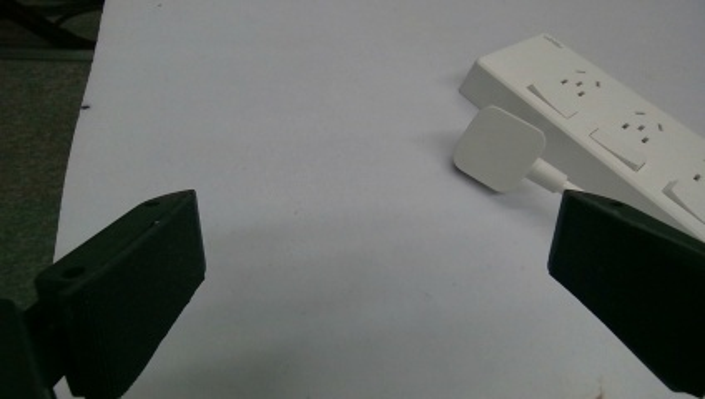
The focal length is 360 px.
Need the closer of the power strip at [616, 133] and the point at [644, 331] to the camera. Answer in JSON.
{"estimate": "point at [644, 331]"}
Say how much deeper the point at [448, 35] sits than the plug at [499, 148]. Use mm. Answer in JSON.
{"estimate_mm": 98}
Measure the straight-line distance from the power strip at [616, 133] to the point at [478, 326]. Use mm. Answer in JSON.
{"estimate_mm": 144}
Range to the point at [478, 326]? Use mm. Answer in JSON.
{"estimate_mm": 148}
